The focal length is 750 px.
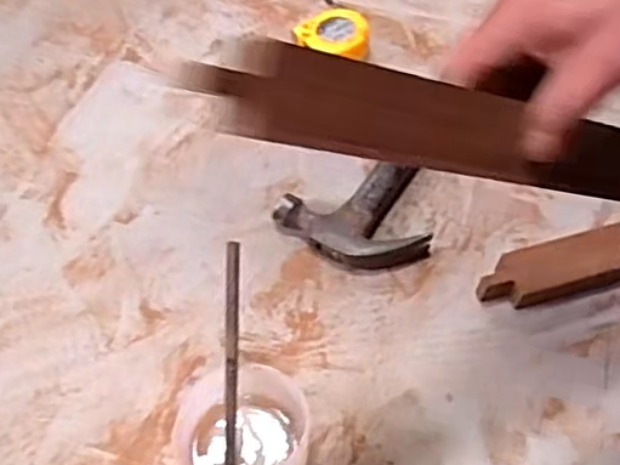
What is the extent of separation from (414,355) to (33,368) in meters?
0.321

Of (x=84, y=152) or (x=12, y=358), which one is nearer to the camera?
(x=12, y=358)

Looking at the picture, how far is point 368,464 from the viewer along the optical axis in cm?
59.3

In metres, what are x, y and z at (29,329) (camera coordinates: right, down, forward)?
(-0.245, 0.085, 0.644)

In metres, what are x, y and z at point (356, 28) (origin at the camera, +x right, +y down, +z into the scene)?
(0.047, -0.210, 0.771)

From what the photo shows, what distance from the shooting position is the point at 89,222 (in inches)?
27.39

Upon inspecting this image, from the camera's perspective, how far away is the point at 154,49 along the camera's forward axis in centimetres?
80.0

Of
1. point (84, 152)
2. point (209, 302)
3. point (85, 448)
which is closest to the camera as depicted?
point (85, 448)

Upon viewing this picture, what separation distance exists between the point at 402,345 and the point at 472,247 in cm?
11.5

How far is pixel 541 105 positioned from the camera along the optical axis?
0.373 m

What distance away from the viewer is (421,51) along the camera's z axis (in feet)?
2.612

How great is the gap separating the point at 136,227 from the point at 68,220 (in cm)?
6.6

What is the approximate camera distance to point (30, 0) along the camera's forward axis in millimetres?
838

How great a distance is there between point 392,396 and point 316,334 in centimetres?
8.2

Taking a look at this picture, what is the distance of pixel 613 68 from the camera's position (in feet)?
1.156

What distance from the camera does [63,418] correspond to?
608 millimetres

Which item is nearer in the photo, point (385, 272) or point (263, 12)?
point (385, 272)

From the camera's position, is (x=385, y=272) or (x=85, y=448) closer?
(x=85, y=448)

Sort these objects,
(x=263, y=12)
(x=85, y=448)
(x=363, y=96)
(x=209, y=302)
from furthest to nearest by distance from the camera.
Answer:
(x=263, y=12), (x=209, y=302), (x=85, y=448), (x=363, y=96)

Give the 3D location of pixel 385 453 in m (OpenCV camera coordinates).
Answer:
(0.058, 0.172, 0.597)

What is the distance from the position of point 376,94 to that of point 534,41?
0.094 meters

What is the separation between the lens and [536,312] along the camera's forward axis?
65.3 centimetres

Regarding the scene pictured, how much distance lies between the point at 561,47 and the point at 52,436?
47.8 cm
